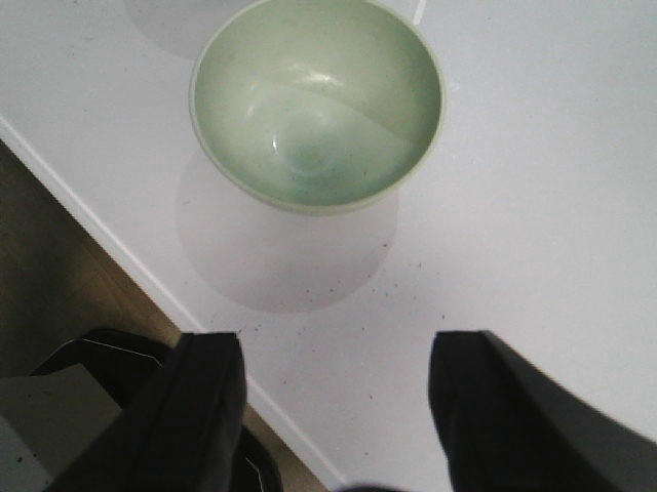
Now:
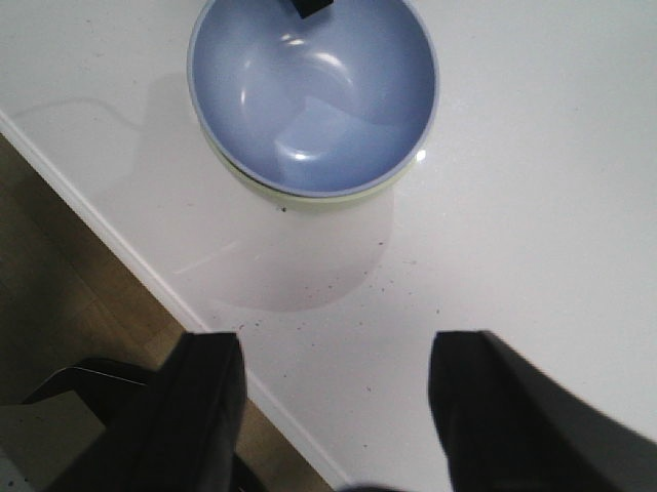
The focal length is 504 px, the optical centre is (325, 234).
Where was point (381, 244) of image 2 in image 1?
[385, 246]
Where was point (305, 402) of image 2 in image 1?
[305, 409]
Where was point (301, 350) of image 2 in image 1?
[301, 355]
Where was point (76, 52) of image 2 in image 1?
[67, 37]
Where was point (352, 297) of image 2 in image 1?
[354, 301]
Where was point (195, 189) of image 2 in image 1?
[193, 185]
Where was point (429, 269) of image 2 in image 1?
[434, 271]
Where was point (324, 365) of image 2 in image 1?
[325, 371]
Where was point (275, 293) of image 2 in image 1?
[275, 296]
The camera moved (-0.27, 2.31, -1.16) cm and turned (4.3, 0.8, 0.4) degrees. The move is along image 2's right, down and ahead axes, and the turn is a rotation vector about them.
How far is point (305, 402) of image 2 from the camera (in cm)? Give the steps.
Match in image 1: (305, 409)
Lens distortion: small
With the camera's turn undone = (305, 409) rotated by (-4.3, -0.8, -0.4) degrees = (299, 453)
Parallax in y = 453 - 402 = 51 px
Pixels from centre = 453 - 234 = 219 px
Depth = (focal length * move down - pixels from centre * move ahead) / parallax = (504 * 2.31 - 219 * (-1.16)) / 51 = (1164.24 - (-254.04)) / 51 = 1418.28 / 51 = 27.8 cm
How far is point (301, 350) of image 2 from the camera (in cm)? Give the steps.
Match in image 1: (301, 355)
Lens distortion: small
With the camera's turn undone = (301, 355) rotated by (-4.3, -0.8, -0.4) degrees = (294, 396)
Parallax in y = 396 - 350 = 46 px
Pixels from centre = 396 - 234 = 162 px
Depth = (focal length * move down - pixels from centre * move ahead) / parallax = (504 * 2.31 - 162 * (-1.16)) / 46 = (1164.24 - (-187.92)) / 46 = 1352.16 / 46 = 29.4 cm
